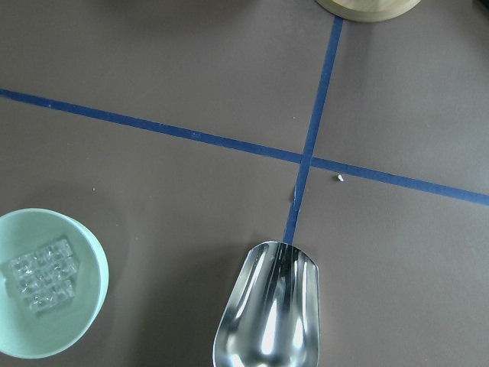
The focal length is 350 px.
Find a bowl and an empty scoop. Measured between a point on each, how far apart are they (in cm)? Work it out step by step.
Bowl: at (46, 285), depth ≈ 36.8 cm
Empty scoop: at (267, 310), depth ≈ 34.1 cm
Offset in the image plane ≈ 23.0 cm
Depth offset = 36.8 - 34.1 = 2.7 cm
Distance = sqrt(offset in the image plane^2 + depth offset^2) = sqrt(23.0^2 + 2.7^2) = 23.2 cm
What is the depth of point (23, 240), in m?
0.363
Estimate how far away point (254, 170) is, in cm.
37.5
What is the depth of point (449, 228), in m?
0.361
